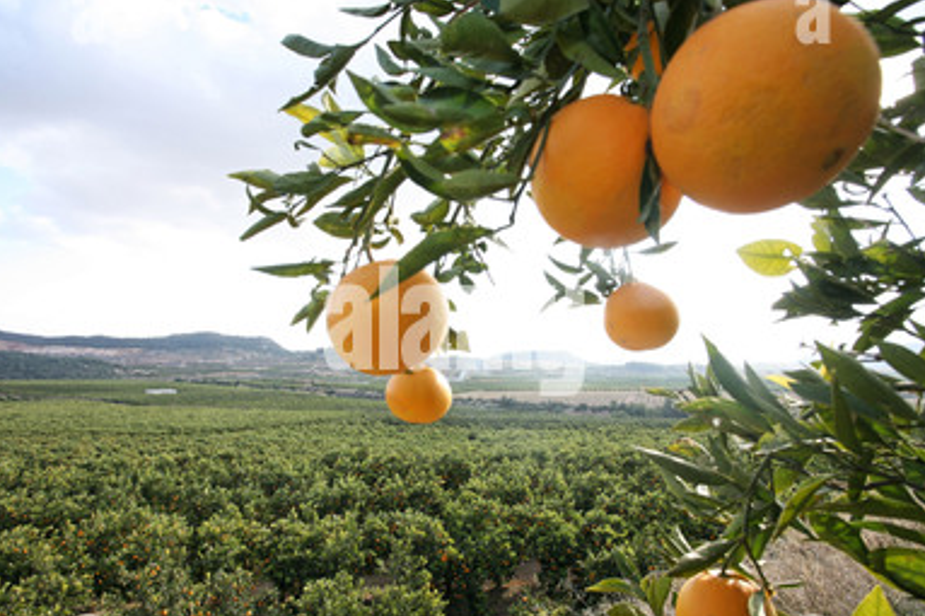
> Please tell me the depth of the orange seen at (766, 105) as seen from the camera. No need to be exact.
It's roughly 199 mm from the lens.
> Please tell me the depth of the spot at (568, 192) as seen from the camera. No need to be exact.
It's roughly 243 mm from the lens.
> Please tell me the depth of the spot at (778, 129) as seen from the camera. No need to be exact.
It's roughly 200 mm from the lens.
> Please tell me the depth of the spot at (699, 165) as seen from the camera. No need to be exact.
It's roughly 208 mm from the lens.
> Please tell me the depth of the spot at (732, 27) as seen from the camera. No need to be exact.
It's roughly 202 mm from the lens.
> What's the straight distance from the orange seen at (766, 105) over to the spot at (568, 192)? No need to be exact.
About 72 mm.
